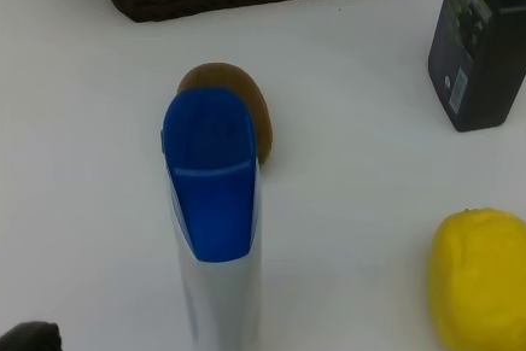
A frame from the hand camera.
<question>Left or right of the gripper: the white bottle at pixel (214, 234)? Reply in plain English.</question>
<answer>With respect to the fingers, the white bottle at pixel (214, 234) is located on the left.</answer>
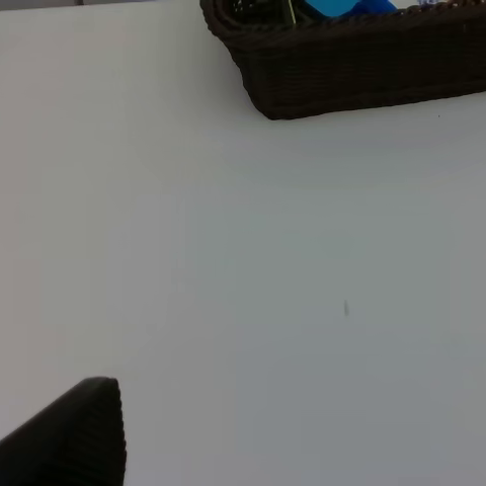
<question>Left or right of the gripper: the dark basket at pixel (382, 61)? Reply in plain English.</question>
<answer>With respect to the fingers, the dark basket at pixel (382, 61) is located on the right.</answer>
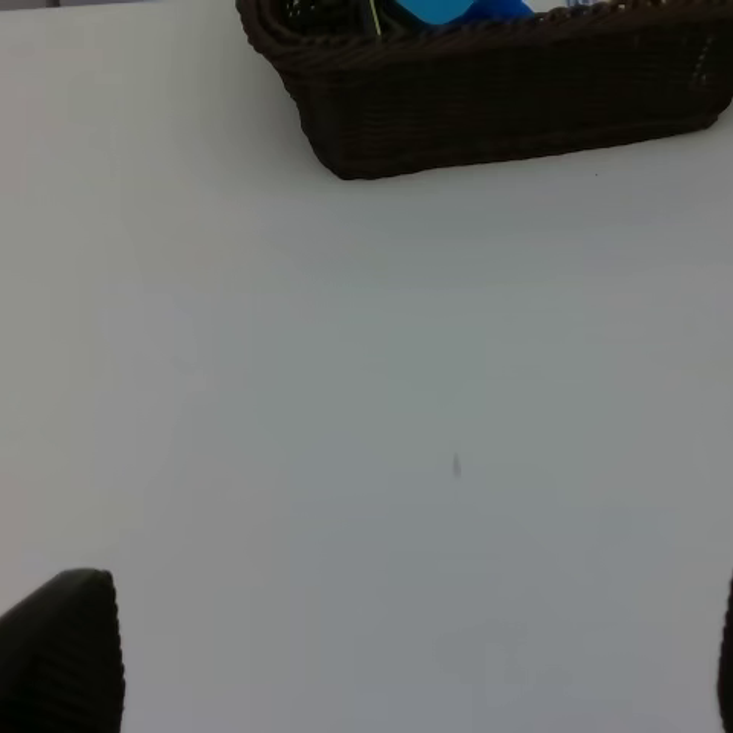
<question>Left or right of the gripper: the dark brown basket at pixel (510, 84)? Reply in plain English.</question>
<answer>With respect to the fingers, the dark brown basket at pixel (510, 84) is located on the right.</answer>
